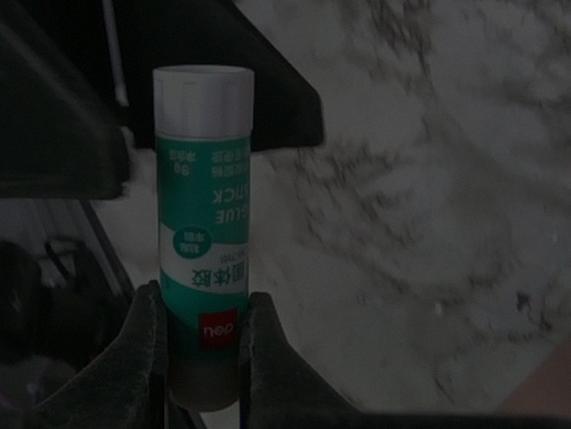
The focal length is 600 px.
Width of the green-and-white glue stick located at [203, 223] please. about 18 millimetres
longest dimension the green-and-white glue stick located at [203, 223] about 71 millimetres
